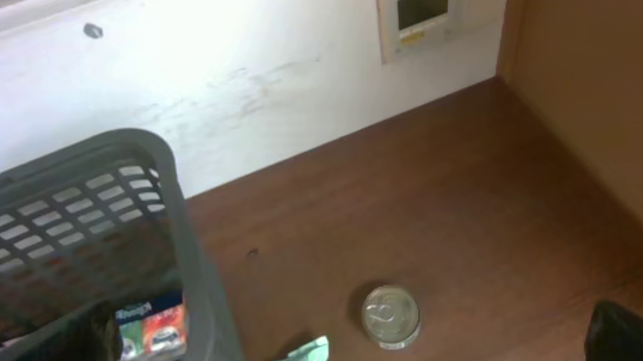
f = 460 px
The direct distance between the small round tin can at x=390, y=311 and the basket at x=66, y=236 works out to 40 cm.
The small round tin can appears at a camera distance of 58 cm.
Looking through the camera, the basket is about 53 cm away.
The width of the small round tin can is 7 cm.
